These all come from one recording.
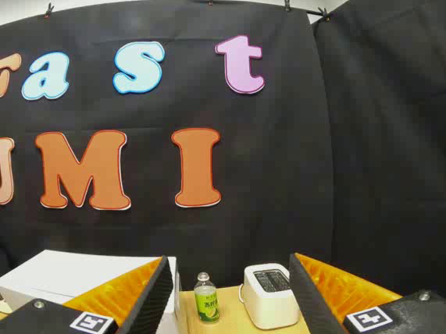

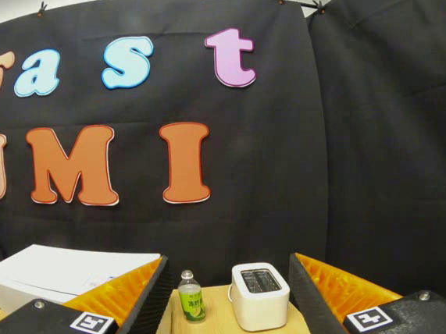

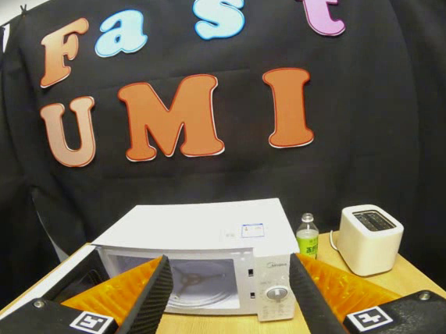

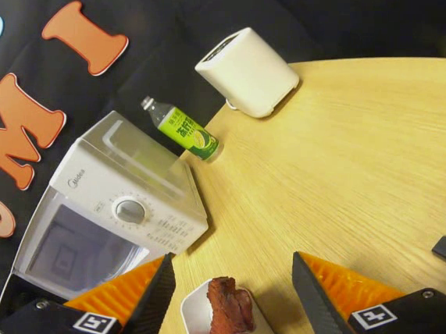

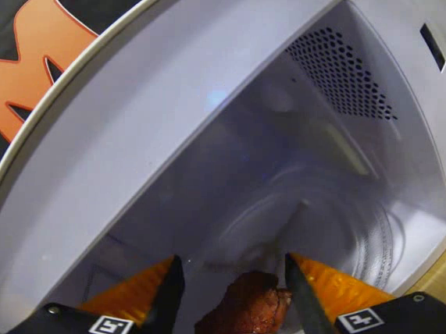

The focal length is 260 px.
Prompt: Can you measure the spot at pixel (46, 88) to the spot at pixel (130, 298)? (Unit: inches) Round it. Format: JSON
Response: {"value_in": 19}

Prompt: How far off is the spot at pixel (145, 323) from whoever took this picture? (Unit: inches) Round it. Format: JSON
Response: {"value_in": 3}

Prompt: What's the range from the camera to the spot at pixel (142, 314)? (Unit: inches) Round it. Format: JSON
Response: {"value_in": 3}

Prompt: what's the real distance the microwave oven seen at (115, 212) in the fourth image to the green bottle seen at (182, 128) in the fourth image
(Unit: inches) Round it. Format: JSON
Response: {"value_in": 10}

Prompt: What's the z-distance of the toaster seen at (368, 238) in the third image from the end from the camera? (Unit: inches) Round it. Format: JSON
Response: {"value_in": 20}

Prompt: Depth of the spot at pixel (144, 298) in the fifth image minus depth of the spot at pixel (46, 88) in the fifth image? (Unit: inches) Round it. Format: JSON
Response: {"value_in": -11}

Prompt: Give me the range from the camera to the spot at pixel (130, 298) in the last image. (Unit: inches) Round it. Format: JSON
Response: {"value_in": 3}

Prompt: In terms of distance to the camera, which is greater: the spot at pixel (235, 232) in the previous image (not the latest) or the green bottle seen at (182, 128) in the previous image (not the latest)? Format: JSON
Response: {"value": "green bottle seen at (182, 128) in the previous image (not the latest)"}

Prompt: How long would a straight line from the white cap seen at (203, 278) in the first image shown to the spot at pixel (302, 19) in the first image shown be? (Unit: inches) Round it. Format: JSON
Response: {"value_in": 50}

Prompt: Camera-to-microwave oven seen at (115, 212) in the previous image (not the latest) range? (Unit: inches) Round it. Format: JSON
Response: {"value_in": 12}

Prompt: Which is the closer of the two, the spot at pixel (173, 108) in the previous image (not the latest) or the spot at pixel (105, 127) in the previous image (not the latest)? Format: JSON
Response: {"value": "spot at pixel (105, 127) in the previous image (not the latest)"}

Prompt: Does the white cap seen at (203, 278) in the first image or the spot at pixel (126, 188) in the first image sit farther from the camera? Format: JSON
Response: {"value": "spot at pixel (126, 188) in the first image"}

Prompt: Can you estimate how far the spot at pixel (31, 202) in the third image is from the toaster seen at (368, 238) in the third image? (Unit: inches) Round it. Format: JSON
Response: {"value_in": 55}

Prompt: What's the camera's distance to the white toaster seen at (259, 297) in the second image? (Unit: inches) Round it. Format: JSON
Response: {"value_in": 19}

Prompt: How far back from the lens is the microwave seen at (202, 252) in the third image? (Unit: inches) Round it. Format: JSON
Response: {"value_in": 17}

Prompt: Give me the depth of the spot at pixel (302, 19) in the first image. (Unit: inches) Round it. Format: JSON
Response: {"value_in": 38}

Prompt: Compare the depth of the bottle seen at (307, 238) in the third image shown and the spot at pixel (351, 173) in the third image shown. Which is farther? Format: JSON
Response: {"value": "spot at pixel (351, 173) in the third image shown"}

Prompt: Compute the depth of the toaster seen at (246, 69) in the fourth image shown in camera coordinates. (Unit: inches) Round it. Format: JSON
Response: {"value_in": 15}

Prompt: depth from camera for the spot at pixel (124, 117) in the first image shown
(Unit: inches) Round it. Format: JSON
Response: {"value_in": 31}

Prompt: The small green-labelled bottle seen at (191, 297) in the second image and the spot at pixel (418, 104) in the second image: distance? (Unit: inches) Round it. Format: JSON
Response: {"value_in": 35}

